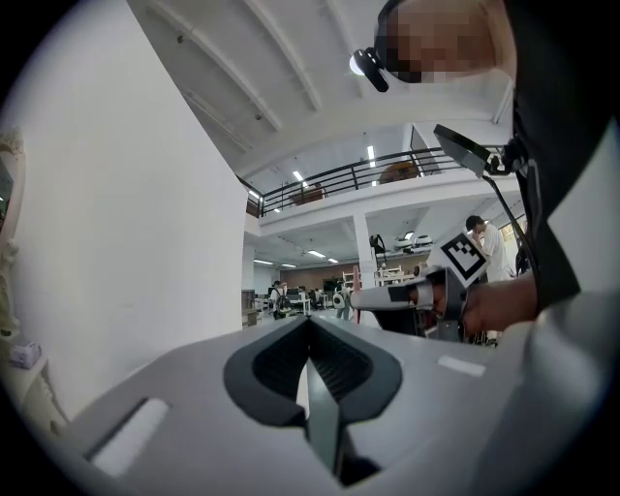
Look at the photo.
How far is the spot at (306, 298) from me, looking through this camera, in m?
5.885
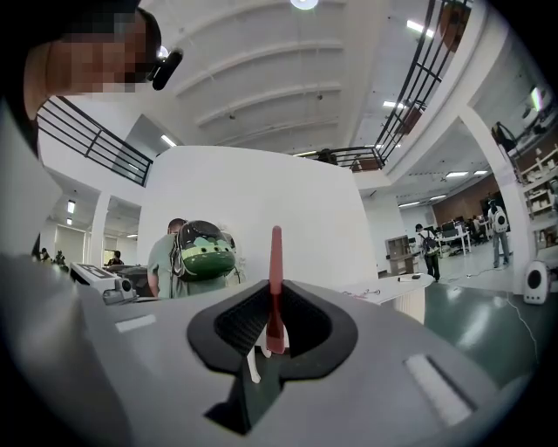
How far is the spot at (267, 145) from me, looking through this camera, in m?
5.613
